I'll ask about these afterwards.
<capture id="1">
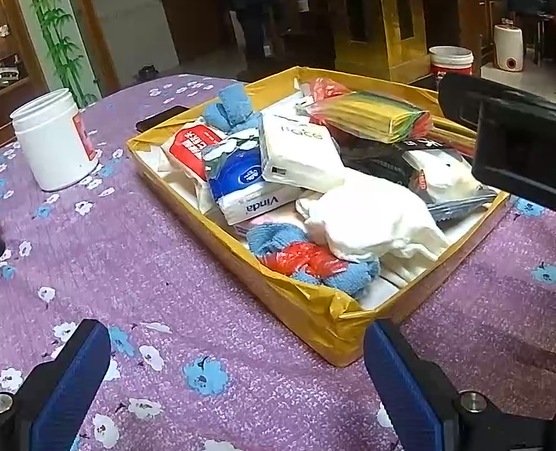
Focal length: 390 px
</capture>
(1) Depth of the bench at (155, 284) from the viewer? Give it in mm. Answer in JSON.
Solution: {"value_mm": 247}
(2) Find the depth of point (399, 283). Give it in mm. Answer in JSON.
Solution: {"value_mm": 206}
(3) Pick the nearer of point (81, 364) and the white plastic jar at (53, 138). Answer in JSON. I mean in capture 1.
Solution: {"value": "point (81, 364)"}
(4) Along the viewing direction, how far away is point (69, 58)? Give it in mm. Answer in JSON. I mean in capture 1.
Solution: {"value_mm": 1180}
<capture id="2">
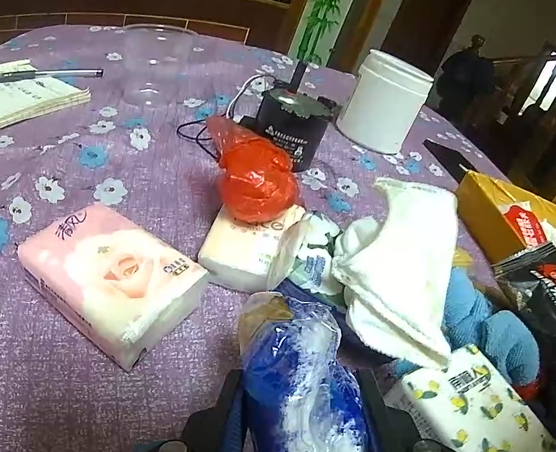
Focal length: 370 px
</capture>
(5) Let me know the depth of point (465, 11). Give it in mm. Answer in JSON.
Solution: {"value_mm": 4048}
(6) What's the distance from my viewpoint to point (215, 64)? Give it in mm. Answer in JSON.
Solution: {"value_mm": 490}
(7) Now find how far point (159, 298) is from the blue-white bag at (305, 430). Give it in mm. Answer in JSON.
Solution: {"value_mm": 84}
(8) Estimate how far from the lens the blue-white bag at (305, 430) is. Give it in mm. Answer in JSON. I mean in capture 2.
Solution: {"value_mm": 79}
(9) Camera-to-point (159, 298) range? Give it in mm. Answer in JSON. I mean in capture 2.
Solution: {"value_mm": 139}
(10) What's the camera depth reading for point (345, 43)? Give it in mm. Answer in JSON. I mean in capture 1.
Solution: {"value_mm": 2130}
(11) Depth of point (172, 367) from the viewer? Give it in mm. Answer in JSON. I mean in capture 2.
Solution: {"value_mm": 142}
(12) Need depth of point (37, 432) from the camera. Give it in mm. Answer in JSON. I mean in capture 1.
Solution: {"value_mm": 59}
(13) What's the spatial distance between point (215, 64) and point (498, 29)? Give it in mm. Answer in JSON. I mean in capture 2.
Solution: {"value_mm": 5209}
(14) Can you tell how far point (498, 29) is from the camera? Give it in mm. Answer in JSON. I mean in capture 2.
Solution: {"value_mm": 3890}
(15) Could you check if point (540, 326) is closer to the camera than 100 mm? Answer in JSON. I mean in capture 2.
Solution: {"value": false}
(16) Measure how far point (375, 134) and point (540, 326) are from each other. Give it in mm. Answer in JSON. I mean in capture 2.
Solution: {"value_mm": 290}
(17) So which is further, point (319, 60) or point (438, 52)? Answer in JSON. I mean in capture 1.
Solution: {"value": "point (319, 60)"}
